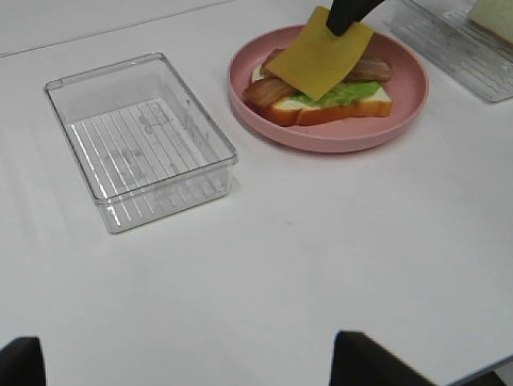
Which way does the glossy pink plastic plate at (344, 135) travel if it's shoved outward, away from the photo's middle, left or right?
[A] left [B] right
-> B
If someone blew on the glossy pink plastic plate at (344, 135) from the side facing the middle of the photo, which way would it drift in the image, left or right?
[A] left [B] right
-> B
